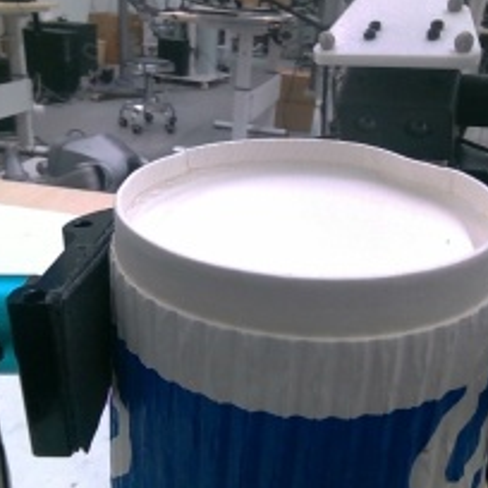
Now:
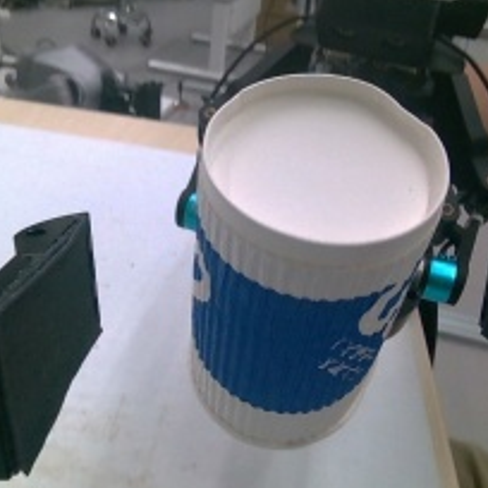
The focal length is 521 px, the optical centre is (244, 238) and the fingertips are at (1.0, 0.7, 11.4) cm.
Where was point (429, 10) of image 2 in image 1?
[448, 87]
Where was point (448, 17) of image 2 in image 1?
[469, 99]
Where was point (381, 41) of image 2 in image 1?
[402, 124]
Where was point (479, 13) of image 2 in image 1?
out of view
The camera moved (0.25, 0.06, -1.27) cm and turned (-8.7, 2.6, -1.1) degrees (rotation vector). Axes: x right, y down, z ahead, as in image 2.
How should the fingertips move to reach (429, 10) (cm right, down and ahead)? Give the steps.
In image 1: (448, 87)
Lens distortion: small
Without the rotation = (448, 87) rotated by (8.7, -2.6, 1.1) degrees = (436, 4)
Shift in x = 436 − 429 = 7 px, too small to triangulate
Estimated depth ≈ 17.5 cm
Right of the camera = (x − centre x) × depth / focal length = (429 − 244) × 17.5 / 521 = 6.2 cm
Down from the camera = (y − centre y) × depth / focal length = (10 − 238) × 17.5 / 521 = -7.7 cm
From the fingertips = (right, down, depth) − fingertips = (6.2, -7.7, 17.5) − (1.0, 0.7, 11.4) = (5.2, -8.4, 6.1) cm
Between the fingers? no
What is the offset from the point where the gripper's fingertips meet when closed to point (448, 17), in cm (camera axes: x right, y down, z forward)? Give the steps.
In image 1: (469, 99)
Lens distortion: small
Without the rotation = (469, 99) rotated by (8.7, -2.6, 1.1) degrees = (456, 18)
Shift in x = 456 − 448 = 8 px, too small to triangulate
Estimated depth ≈ 18.3 cm
Right of the camera = (x − centre x) × depth / focal length = (448 − 244) × 18.3 / 521 = 7.2 cm
Down from the camera = (y − centre y) × depth / focal length = (17 − 238) × 18.3 / 521 = -7.8 cm
From the fingertips = (right, down, depth) − fingertips = (7.2, -7.8, 18.3) − (1.0, 0.7, 11.4) = (6.2, -8.5, 6.9) cm
Between the fingers? no
